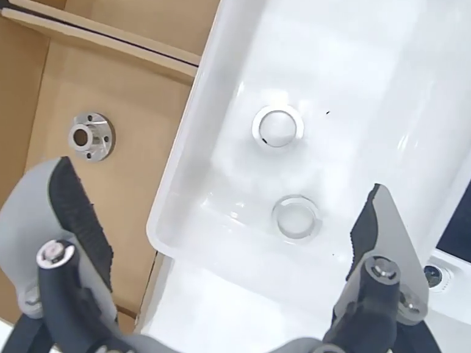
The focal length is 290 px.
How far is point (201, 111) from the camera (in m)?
0.23
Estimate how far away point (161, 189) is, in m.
0.22
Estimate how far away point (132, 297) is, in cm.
35.0
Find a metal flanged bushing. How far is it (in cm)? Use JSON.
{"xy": [91, 135], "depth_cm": 31.2}
